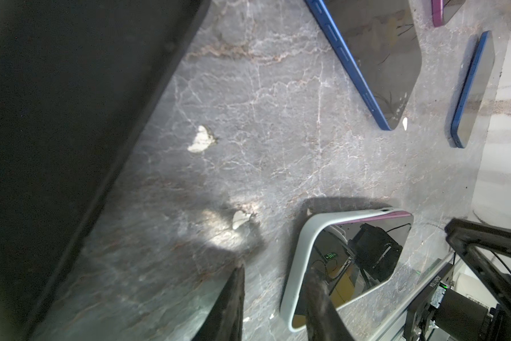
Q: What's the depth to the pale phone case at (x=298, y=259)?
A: Approximately 11.4 centimeters
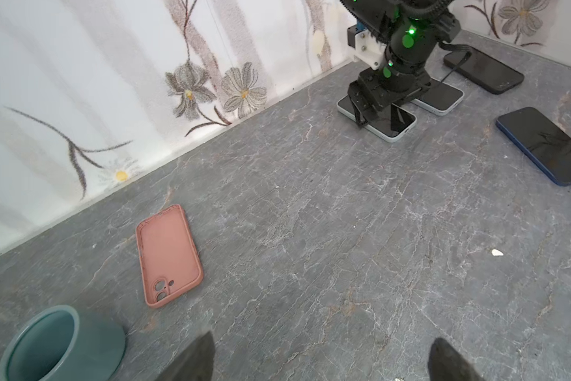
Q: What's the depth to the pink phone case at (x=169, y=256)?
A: Approximately 38.9 centimeters
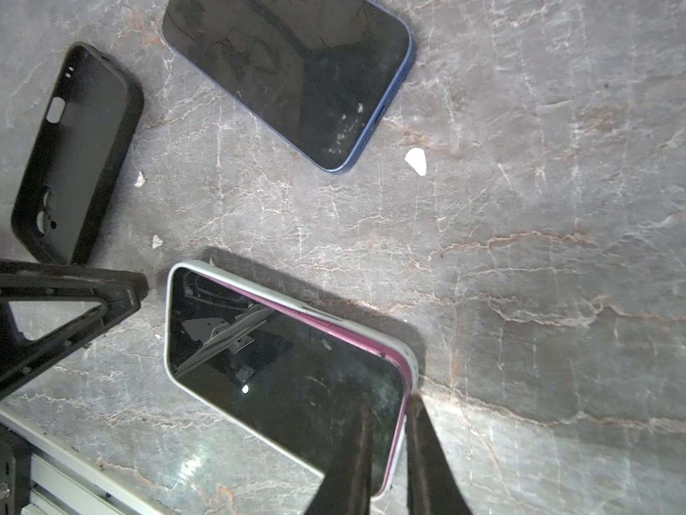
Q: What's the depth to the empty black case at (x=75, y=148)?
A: Approximately 21.5 centimeters
